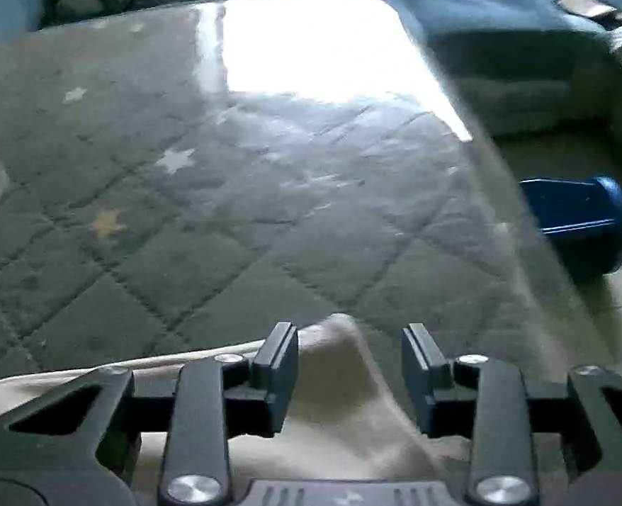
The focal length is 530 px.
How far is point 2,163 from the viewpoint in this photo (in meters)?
0.31

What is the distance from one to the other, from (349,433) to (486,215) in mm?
133

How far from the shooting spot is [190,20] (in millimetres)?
461

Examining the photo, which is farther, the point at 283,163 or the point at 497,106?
the point at 497,106

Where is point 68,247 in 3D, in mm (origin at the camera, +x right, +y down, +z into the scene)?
(-125, -1, 253)

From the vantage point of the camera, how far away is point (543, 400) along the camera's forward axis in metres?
0.09

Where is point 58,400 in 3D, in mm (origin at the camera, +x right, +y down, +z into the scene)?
(-43, 26, 81)

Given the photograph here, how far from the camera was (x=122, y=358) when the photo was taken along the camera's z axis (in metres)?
0.21

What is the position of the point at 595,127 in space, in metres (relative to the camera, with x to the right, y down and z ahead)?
(0.887, -0.382, 1.444)

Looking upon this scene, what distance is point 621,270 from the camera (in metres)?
1.08

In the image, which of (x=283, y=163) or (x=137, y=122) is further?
(x=137, y=122)

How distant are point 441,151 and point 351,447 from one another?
0.601ft

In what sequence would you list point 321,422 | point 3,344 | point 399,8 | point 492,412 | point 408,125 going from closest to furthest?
1. point 492,412
2. point 321,422
3. point 3,344
4. point 408,125
5. point 399,8

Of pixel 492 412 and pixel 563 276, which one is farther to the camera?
pixel 563 276

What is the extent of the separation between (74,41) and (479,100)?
3.707 feet

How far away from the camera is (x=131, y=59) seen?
16.02 inches

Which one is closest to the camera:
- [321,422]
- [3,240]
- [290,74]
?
[321,422]

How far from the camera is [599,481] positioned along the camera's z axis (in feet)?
0.18

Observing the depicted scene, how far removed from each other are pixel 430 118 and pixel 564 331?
0.550ft

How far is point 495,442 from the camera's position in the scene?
0.228 ft

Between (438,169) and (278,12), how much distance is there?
27.5 centimetres

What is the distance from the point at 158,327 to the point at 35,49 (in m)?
0.40

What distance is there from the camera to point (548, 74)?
4.183 feet
